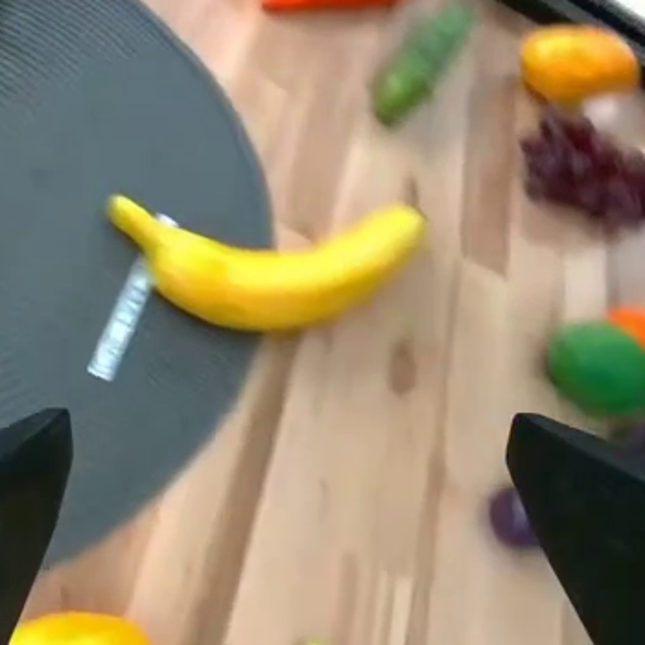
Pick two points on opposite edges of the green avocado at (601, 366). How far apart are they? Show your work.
Physical size: about 5.6 cm
Edges: (601, 323), (601, 415)
Size in pixels = 415 - 323 = 92 px
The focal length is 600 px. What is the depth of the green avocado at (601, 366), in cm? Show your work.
Distance from the camera = focal length * physical size / size in pixels = 600 * 5.6 / 92 = 36.5 cm
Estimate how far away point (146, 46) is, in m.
0.360
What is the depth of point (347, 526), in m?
0.294
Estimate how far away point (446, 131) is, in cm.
43.8
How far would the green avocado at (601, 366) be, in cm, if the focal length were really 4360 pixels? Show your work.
Distance from the camera = focal length * physical size / size in pixels = 4360 * 5.6 / 92 = 265.4 cm
